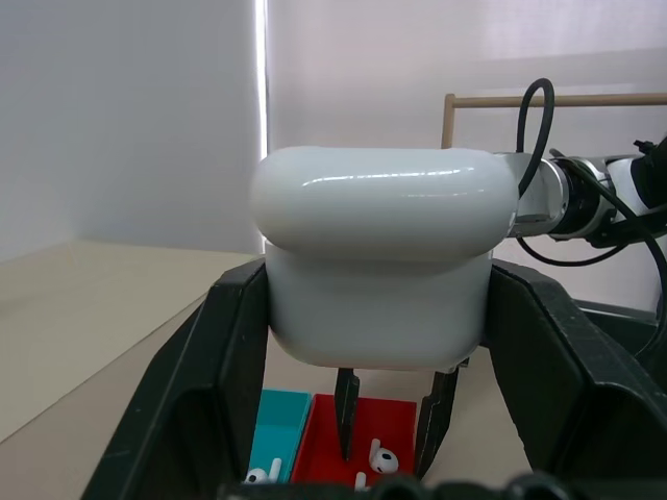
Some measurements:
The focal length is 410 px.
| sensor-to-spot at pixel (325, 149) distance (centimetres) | 8.2 |
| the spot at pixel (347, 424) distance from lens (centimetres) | 26.6 |
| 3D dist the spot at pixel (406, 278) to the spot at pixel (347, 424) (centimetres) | 21.0 |
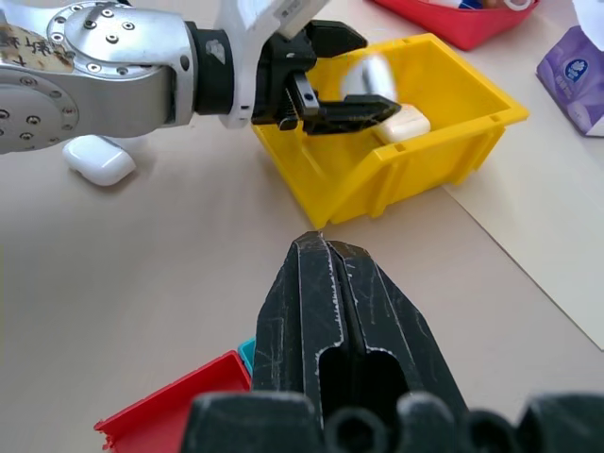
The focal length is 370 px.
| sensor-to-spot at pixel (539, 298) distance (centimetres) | 27.2 |
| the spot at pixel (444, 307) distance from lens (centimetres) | 26.0 |
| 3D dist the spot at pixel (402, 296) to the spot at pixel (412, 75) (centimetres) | 32.3 |
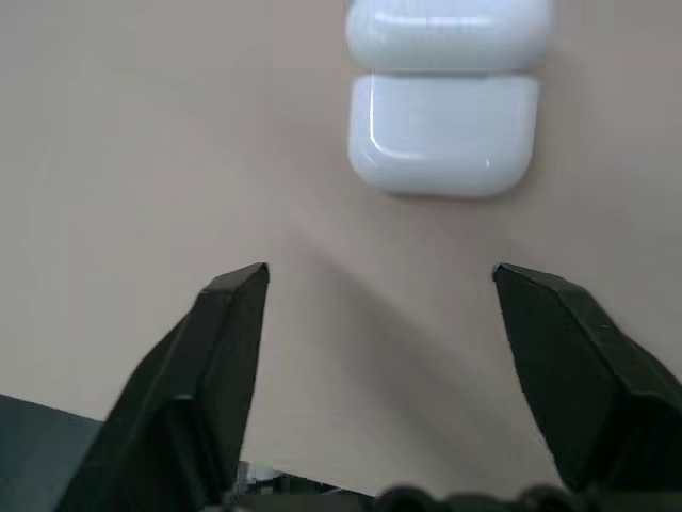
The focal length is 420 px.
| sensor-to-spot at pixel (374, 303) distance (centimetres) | 13.3 |
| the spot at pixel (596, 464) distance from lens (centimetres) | 6.6 |
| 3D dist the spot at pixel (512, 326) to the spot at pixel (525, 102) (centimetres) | 5.7 |
